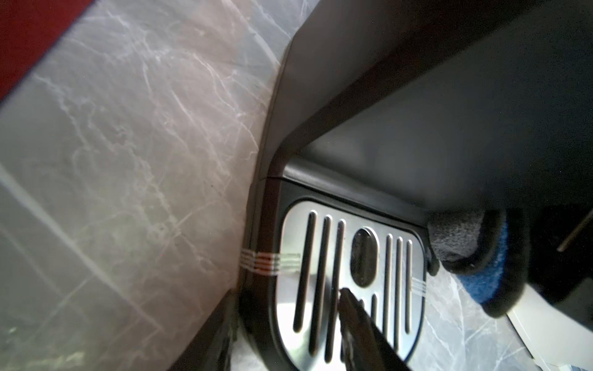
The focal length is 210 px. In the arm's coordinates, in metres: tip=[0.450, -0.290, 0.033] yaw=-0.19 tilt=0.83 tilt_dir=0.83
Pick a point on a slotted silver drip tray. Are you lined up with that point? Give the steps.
Slotted silver drip tray: at (320, 229)
Where the gripper would land if lowered vertically: (290, 299)
Offset right in the picture ≈ 0.016 m
Offset up in the picture ≈ 0.029 m
Picture right, in the arm's axes = (cos(yaw), sin(yaw)) = (cos(-0.19), sin(-0.19)) = (0.982, -0.189)
Picture up, in the arm's axes = (-sin(yaw), cos(yaw)) = (0.189, 0.982)
Move = offset right × picture right + offset up × picture up = 0.016 × (0.982, -0.189) + 0.029 × (0.189, 0.982) = (0.021, 0.025) m
Goal = tip + move = (0.450, -0.290) + (0.021, 0.025) = (0.471, -0.265) m
Distance to move = √(0.021² + 0.025²) = 0.033 m
Lined up (within 0.02 m)? 0.033 ≥ 0.02, so no
